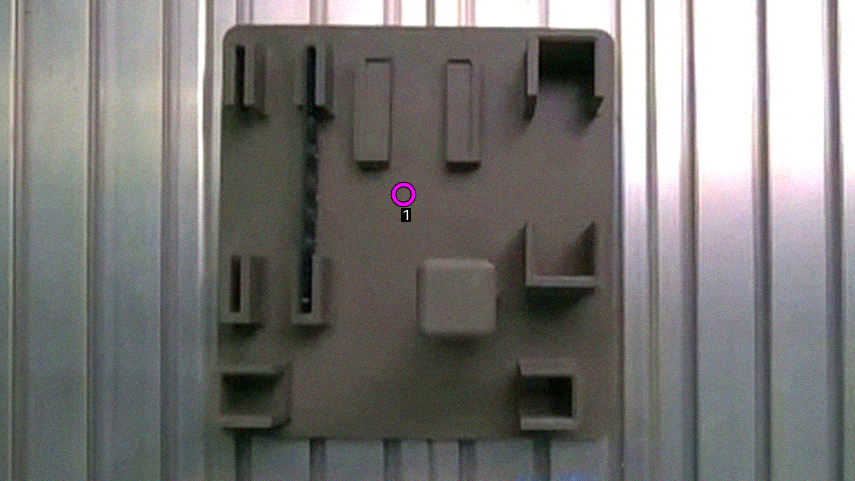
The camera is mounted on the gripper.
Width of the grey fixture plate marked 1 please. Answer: Approximately 207mm.
